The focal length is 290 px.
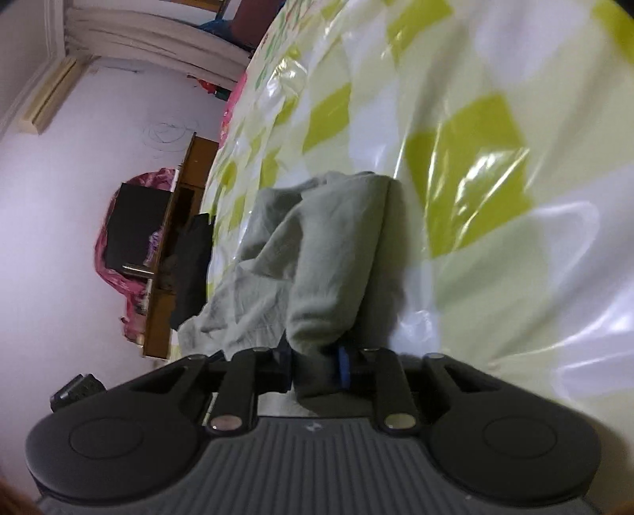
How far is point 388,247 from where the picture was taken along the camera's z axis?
116 millimetres

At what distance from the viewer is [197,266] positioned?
19.77 inches

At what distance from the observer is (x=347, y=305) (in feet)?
0.36

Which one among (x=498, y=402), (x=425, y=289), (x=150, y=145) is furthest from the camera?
(x=150, y=145)

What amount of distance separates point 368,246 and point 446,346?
4.8 centimetres

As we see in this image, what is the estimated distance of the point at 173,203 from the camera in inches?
59.89

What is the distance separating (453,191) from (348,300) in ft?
0.18

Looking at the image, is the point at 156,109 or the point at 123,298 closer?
the point at 123,298

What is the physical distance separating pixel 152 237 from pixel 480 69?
1.89 m

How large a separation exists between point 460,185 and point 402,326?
0.189 ft

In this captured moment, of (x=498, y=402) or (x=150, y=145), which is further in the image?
(x=150, y=145)

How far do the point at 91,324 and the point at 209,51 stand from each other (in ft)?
7.19

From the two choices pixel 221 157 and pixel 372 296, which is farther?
pixel 221 157

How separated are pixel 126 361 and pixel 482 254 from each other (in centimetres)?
205.3

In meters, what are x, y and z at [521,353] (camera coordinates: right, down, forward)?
(0.058, 0.024, 0.067)

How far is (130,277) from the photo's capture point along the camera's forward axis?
60.18 inches

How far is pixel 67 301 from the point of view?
4.622ft

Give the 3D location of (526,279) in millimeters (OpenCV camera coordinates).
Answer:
(59, 3, 68)

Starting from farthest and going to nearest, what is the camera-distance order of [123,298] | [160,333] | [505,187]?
[123,298] > [160,333] > [505,187]

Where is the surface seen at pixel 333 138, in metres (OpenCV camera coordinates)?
(0.011, -0.090, 0.193)

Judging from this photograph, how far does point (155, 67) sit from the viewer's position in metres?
1.95

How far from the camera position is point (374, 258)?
0.392 feet

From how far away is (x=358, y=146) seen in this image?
161 mm
